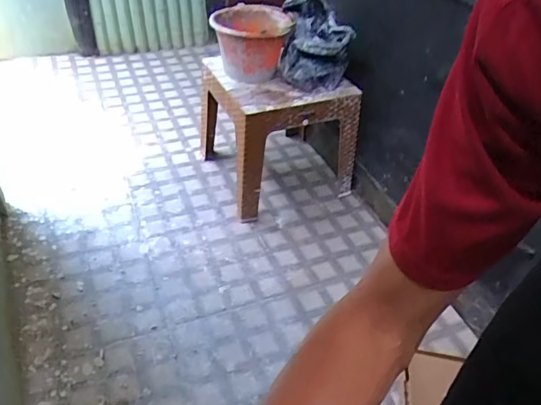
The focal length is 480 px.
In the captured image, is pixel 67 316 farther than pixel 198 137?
No

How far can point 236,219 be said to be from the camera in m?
1.745

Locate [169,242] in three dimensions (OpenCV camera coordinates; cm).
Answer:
(-34.3, 13.7, 160.7)

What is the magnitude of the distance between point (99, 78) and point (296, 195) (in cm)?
102.4

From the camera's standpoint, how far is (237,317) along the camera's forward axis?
141.2 cm

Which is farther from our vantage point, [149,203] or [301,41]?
[149,203]

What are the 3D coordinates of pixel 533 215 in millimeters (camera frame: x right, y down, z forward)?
(152, 8, 275)

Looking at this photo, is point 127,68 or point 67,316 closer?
point 67,316

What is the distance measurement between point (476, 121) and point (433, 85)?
4.112 ft

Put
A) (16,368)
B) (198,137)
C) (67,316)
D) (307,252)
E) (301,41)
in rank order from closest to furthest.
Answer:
1. (16,368)
2. (67,316)
3. (301,41)
4. (307,252)
5. (198,137)

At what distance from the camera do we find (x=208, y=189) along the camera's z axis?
5.986 ft

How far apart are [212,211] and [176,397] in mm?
705

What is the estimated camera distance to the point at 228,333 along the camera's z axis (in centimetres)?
136.9

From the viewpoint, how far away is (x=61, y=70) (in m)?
2.136

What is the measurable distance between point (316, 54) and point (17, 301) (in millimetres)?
1165

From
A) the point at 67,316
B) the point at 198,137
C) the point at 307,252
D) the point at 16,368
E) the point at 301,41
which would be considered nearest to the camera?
the point at 16,368

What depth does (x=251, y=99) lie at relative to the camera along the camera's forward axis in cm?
148.7

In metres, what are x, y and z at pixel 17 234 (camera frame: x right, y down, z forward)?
(-0.807, 0.103, 1.514)

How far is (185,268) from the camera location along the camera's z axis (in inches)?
60.72

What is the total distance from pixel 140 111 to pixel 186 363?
116.2 cm

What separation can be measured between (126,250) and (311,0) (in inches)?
39.10

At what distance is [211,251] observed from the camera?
1.617 m

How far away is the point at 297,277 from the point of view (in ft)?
5.086
